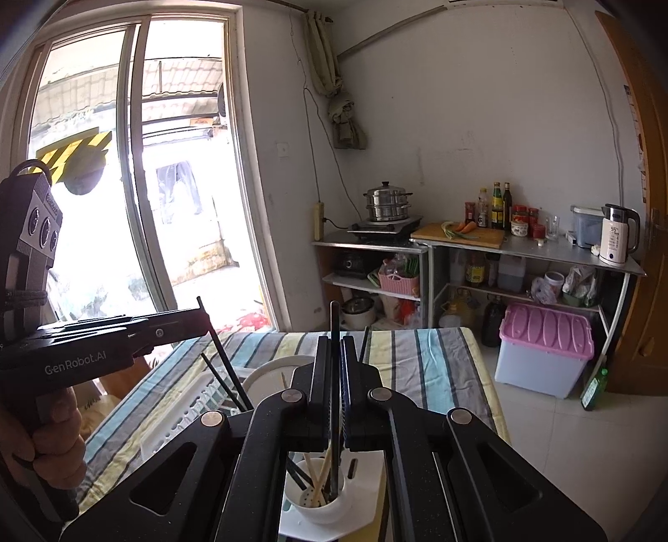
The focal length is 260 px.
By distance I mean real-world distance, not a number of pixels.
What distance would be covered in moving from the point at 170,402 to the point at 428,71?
1.939 metres

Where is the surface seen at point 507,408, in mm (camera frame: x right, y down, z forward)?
(859, 630, 921)

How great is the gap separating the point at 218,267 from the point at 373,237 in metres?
2.662

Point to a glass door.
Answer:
(125, 188)

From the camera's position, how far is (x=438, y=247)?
1194 mm

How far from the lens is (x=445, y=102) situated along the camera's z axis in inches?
45.48

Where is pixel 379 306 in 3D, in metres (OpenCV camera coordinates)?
(0.322, 0.179, 1.732)

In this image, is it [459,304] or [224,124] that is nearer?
[459,304]

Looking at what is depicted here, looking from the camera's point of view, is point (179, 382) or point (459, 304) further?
point (459, 304)

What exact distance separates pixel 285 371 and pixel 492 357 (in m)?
1.375

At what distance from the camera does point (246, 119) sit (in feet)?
3.826

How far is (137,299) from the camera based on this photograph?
3.328ft

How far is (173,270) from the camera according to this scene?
2.712 meters

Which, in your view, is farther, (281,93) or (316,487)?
(281,93)

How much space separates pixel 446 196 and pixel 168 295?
1.640 m

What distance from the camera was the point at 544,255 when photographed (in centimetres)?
77.7

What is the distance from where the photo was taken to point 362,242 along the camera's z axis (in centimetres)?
137.3

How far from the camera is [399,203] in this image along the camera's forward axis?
1.347 meters
